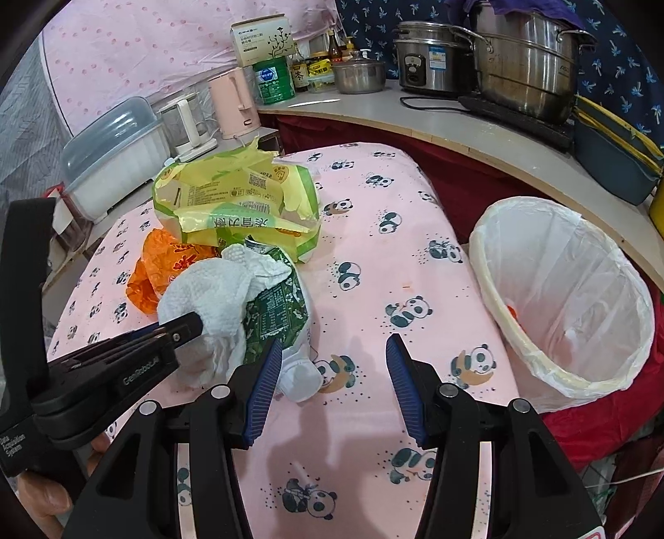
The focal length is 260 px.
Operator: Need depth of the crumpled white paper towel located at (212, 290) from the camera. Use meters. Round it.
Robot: In this image, the depth of the crumpled white paper towel located at (212, 290) is roughly 0.18 meters.
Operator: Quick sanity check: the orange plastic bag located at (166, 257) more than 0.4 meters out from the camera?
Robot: nope
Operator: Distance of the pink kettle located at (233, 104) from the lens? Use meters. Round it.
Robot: Measured from the camera, the pink kettle located at (233, 104) is 0.65 meters away.
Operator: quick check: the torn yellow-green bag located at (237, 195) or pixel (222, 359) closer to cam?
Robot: Comparing how far the torn yellow-green bag located at (237, 195) and pixel (222, 359) are from the camera, the nearer is pixel (222, 359).
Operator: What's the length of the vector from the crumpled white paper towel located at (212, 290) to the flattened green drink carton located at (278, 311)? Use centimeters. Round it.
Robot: The straight-line distance between the crumpled white paper towel located at (212, 290) and the flattened green drink carton located at (278, 311) is 5 centimeters.
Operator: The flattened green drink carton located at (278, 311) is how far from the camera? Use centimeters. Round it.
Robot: Looking through the camera, the flattened green drink carton located at (278, 311) is about 20 centimeters away.
